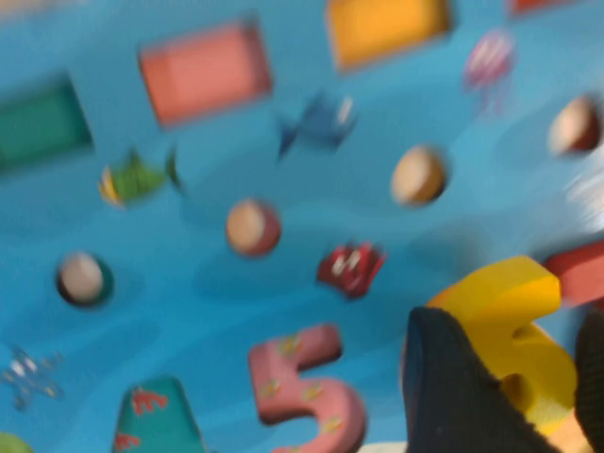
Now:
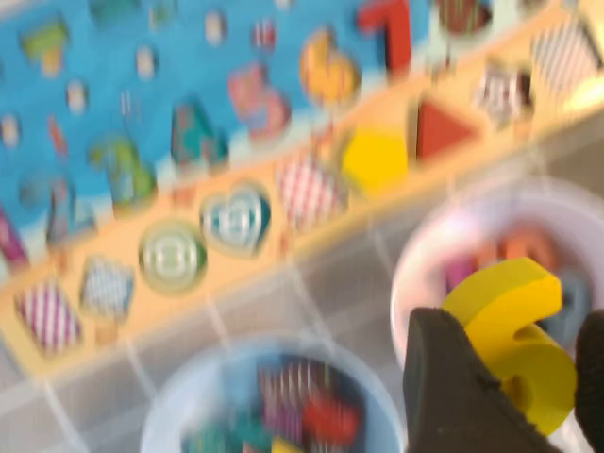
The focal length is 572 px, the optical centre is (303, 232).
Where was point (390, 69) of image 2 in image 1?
hidden
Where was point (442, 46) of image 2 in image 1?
out of view
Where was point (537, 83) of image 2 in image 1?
out of view
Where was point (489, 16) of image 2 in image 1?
out of view
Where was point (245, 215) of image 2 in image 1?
out of view
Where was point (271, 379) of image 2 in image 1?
out of view
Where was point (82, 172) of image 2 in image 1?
out of view
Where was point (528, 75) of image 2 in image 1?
out of view
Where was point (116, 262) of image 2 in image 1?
out of view
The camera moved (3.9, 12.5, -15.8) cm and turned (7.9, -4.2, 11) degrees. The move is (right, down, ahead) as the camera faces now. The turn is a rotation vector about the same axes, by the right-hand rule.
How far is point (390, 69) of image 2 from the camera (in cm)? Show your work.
Match in image 1: hidden, so can't triangulate
Depth ≈ 29.5 cm
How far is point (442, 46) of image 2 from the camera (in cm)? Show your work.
Match in image 1: out of view, so can't triangulate
Depth ≈ 29.6 cm
